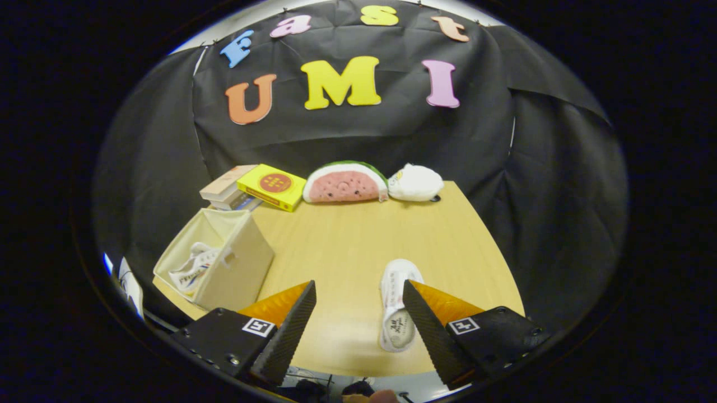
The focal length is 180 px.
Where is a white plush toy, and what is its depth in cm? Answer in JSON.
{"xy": [415, 182], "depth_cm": 57.8}
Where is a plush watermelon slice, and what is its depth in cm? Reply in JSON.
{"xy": [345, 182], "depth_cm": 59.7}
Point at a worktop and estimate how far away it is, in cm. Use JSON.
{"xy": [347, 240], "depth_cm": 48.4}
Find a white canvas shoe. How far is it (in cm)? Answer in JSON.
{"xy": [396, 305], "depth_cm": 22.9}
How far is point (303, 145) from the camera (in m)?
0.804
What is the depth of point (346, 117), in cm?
73.2
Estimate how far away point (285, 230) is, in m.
0.523
